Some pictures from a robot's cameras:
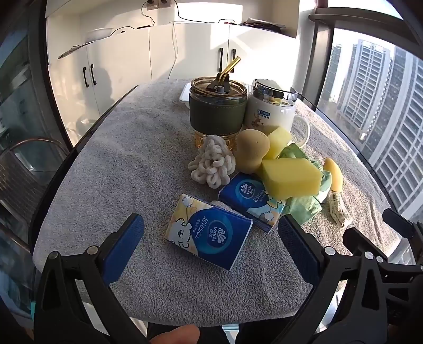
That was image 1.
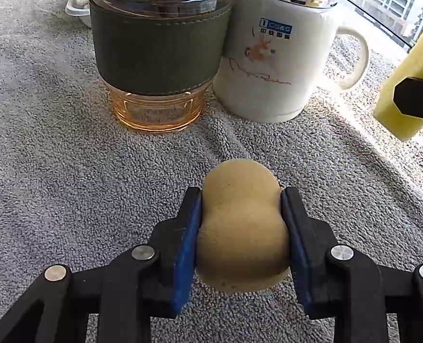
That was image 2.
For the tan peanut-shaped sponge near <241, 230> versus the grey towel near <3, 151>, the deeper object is the grey towel.
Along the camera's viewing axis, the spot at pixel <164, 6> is 12.6 cm out.
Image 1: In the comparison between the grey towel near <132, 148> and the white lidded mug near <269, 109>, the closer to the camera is the white lidded mug.
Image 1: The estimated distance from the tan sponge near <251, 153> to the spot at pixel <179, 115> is 25.3 cm.
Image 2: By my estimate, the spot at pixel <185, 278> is 8.7 cm from the camera.
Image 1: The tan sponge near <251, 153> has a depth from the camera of 18.5 cm.
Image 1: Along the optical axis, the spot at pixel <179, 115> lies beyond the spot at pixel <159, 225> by 19.5 cm.
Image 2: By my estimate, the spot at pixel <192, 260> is 9.7 cm from the camera.
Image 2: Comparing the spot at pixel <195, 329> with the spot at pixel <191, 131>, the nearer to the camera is the spot at pixel <195, 329>.
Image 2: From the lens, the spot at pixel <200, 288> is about 14.8 cm away.
